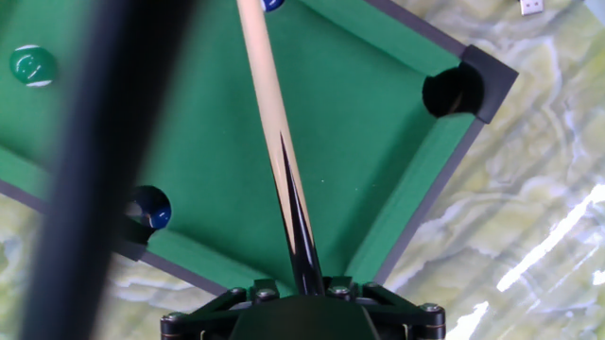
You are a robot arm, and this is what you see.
The range from the camera to the surface at (x=323, y=237) is 317 mm.
Looking through the camera, the surface at (x=302, y=197) is about 281 mm away.
The surface at (x=511, y=295) is at a depth of 398 mm.
The distance from the surface at (x=323, y=237) to the surface at (x=511, y=295) is 206 mm.
The surface at (x=415, y=121) is at a depth of 305 mm.
The distance of the surface at (x=501, y=258) from the surface at (x=491, y=155) is about 96 mm.
